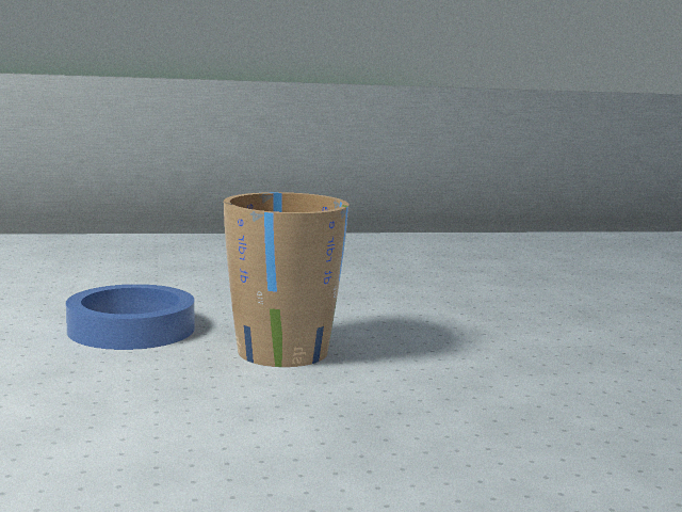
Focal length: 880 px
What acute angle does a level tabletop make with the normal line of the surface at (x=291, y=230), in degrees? 3°
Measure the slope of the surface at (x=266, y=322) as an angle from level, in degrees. 83°
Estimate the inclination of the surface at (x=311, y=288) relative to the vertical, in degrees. 6°
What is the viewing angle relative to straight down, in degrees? 77°
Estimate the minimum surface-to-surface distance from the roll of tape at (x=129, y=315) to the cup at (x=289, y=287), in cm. 4.3 cm
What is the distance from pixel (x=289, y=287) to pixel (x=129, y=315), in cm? 13.3 cm
